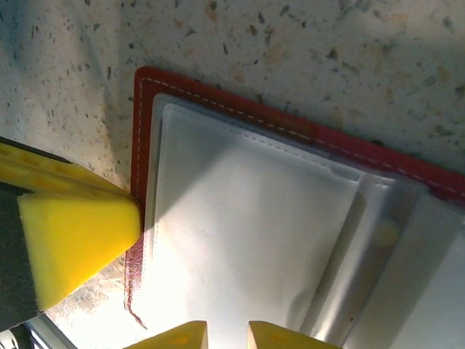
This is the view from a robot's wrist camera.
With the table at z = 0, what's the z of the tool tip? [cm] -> 1.8
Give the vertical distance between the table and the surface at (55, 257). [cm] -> 4.0
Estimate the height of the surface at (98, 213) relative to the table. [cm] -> 2.5
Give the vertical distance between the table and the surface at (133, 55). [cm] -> 0.0
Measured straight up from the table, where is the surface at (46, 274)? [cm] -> 4.3
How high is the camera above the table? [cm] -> 7.5
